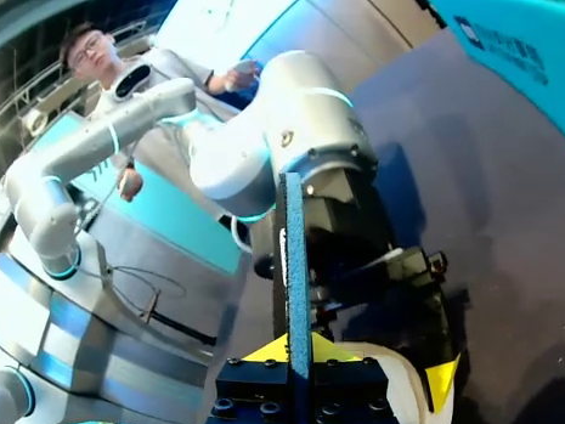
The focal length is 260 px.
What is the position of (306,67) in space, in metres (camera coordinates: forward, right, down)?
(0.253, 0.024, -0.163)

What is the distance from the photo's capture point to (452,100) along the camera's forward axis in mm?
293

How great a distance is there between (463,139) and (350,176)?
18.5cm

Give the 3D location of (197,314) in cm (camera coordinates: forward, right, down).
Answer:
(218.6, -82.0, 93.9)

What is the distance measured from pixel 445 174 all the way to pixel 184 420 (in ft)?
2.988

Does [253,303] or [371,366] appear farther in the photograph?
[253,303]

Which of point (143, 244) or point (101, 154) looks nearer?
point (101, 154)

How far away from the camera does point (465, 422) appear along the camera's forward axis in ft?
0.312

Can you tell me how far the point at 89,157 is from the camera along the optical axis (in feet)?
1.338

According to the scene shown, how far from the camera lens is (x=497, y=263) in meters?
0.148

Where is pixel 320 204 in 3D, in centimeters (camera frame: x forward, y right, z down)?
(15.7, 2.3, -0.5)

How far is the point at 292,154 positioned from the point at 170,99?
463 mm

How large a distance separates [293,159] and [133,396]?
2.547 ft

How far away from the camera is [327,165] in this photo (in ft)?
0.647

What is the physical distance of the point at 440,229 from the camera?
21.6 centimetres

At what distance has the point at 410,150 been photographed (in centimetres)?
31.9

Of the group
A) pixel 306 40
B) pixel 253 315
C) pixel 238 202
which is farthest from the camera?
pixel 306 40

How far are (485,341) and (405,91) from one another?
0.453 m

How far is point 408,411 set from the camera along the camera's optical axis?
0.093 meters

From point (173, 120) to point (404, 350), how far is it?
61.0cm

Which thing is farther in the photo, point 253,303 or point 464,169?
point 253,303

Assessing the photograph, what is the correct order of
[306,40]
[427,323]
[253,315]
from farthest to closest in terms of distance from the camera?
[306,40] > [253,315] > [427,323]

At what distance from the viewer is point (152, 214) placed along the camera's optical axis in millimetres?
2293
